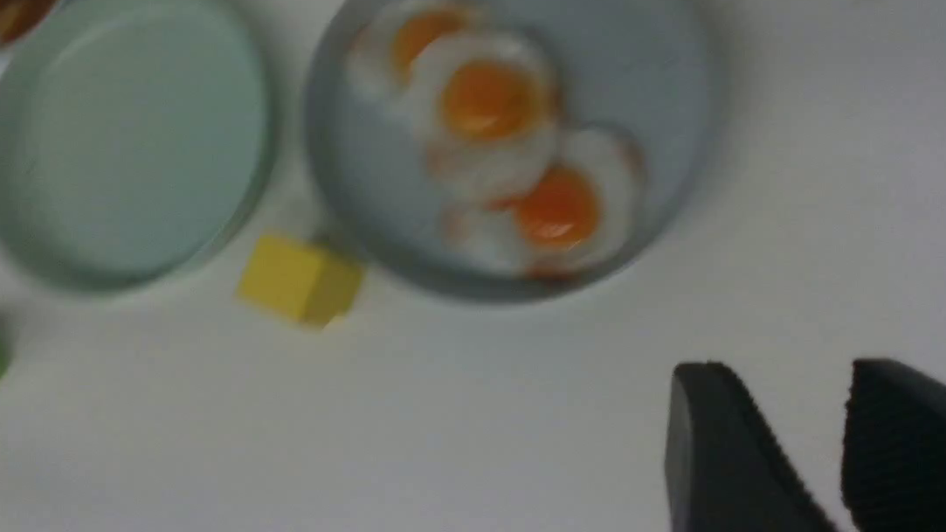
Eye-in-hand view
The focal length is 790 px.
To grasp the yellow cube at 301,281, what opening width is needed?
3.1 cm.
